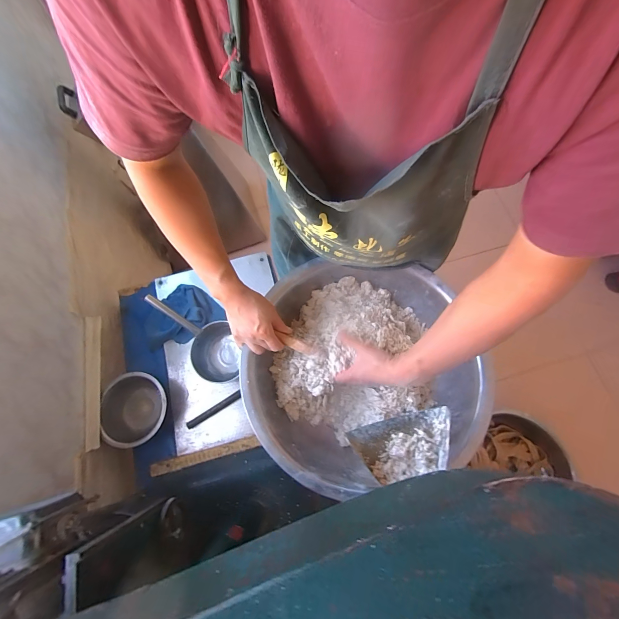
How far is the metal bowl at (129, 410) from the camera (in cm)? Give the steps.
Opposite edges: (133, 371), (133, 448)
Physical size ≈ 21.4 cm
Size in pixels = 448 - 371 = 77 px
Focal length ≈ 300 px
Distance from the camera = focal length * physical size / size in pixels = 300 * 21.4 / 77 = 83.4 cm
